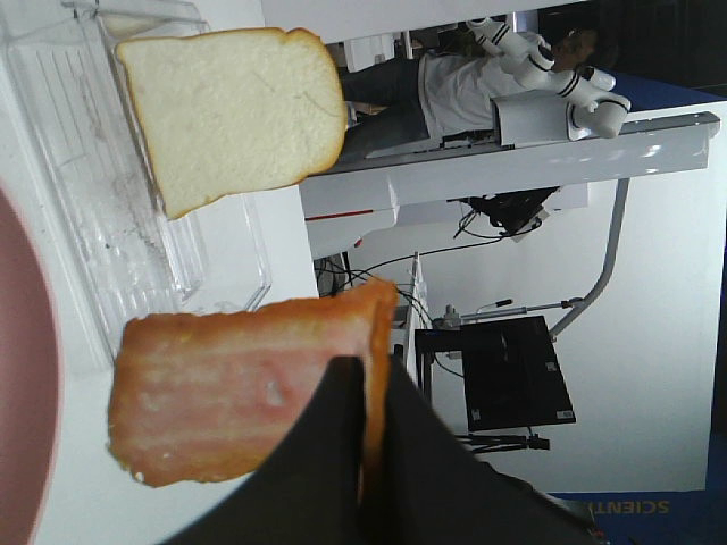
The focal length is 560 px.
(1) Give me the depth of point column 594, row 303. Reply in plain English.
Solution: It's about 3.5 m away.
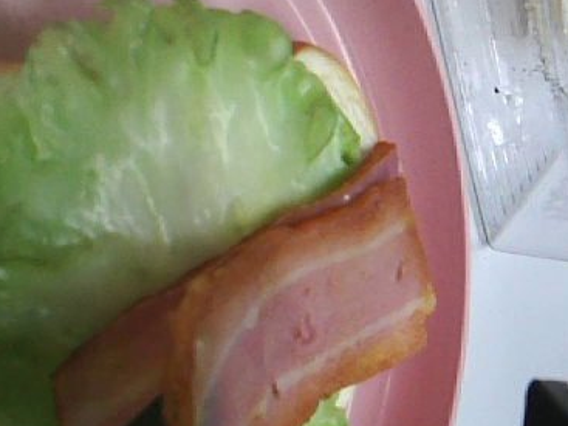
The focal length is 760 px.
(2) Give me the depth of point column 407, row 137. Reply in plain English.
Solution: It's about 0.2 m away.
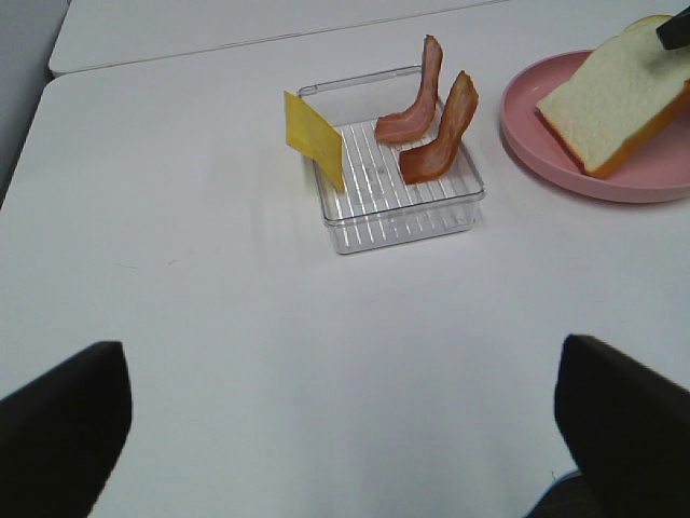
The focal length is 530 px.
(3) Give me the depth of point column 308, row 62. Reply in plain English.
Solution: It's about 0.7 m away.
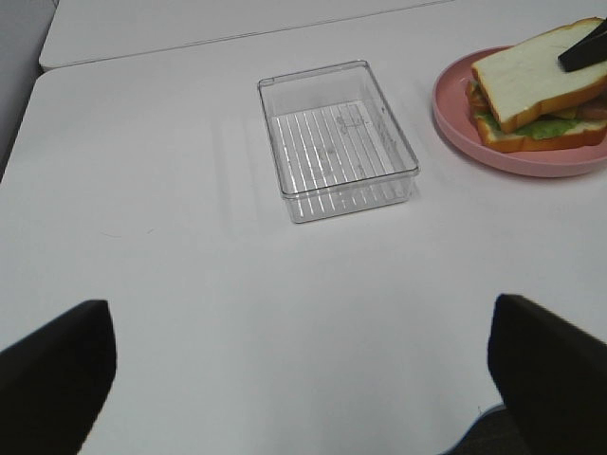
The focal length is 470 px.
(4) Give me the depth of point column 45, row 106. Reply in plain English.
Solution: It's about 0.6 m away.
